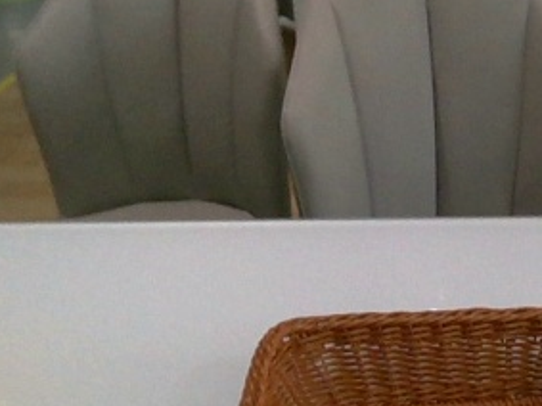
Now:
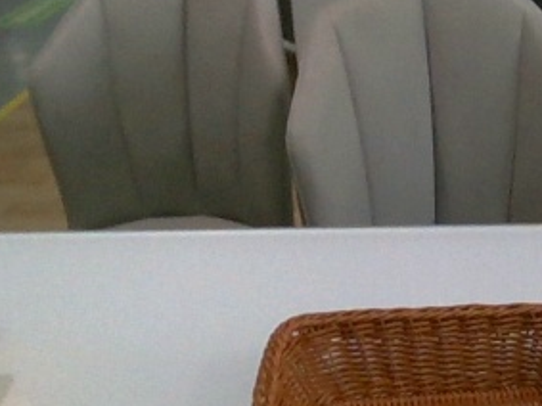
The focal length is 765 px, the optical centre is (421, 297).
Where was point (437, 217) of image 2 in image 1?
[439, 206]
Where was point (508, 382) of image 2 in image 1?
[513, 391]
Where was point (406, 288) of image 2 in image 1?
[406, 285]
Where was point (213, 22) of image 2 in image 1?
out of view
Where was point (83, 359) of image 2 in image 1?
[62, 361]
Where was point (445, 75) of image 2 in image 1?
[447, 57]
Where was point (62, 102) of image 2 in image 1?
[50, 83]
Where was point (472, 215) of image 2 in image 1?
[474, 203]
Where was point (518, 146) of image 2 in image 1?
[523, 131]
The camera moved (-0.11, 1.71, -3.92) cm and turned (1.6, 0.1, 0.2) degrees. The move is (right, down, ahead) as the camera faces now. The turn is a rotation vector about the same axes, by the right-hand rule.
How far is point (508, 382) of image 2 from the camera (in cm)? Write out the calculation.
In image 1: (513, 391)
Lens distortion: small
Corrected for the turn = (513, 391) rotated by (-1.6, -0.1, -0.2) degrees = (512, 412)
Shift in y = 412 − 382 = 30 px
Pixels from centre = 412 − 297 = 115 px
Depth = (focal length × move down − pixels from centre × move ahead) / shift = (765 × 1.71 − 115 × (-3.92)) / 30 = (1308.15 − (-450.8)) / 30 = 1758.95 / 30 = 58.6 cm
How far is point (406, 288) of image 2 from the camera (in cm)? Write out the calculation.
In image 1: (406, 285)
Lens distortion: small
Corrected for the turn = (406, 285) rotated by (-1.6, -0.1, -0.2) degrees = (405, 306)
Shift in y = 306 − 288 = 18 px
Pixels from centre = 306 − 297 = 9 px
Depth = (focal length × move down − pixels from centre × move ahead) / shift = (765 × 1.71 − 9 × (-3.92)) / 18 = (1308.15 − (-35.28)) / 18 = 1343.43 / 18 = 74.6 cm
